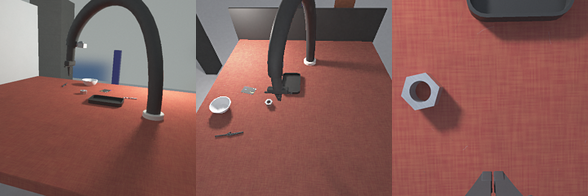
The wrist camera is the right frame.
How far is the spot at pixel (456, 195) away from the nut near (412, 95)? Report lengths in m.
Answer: 0.137 m
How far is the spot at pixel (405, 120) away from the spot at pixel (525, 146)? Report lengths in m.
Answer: 0.153 m
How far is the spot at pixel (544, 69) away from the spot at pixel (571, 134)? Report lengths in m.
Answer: 0.088 m
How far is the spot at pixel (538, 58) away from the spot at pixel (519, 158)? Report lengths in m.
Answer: 0.126 m
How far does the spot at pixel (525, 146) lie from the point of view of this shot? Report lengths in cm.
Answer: 27.1 cm
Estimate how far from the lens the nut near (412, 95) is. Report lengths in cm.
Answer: 25.3 cm
